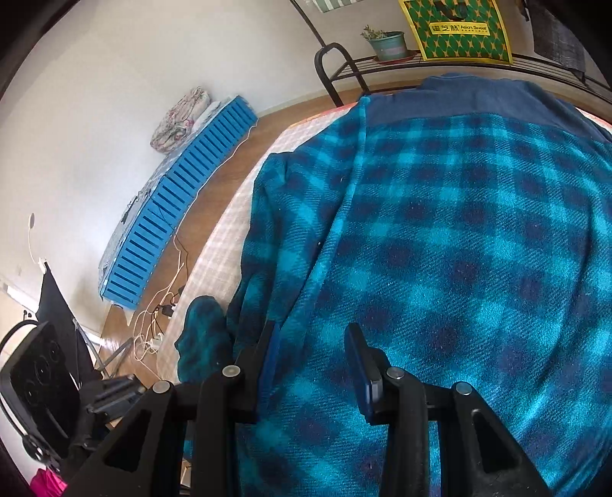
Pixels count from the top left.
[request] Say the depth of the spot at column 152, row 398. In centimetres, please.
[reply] 5.7 cm
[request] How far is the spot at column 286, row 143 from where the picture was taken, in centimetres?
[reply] 47.4 cm
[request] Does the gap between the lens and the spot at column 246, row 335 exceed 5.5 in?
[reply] yes
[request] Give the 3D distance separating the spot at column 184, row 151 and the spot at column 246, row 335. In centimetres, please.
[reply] 160.8 cm
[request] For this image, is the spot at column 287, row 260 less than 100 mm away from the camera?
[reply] no
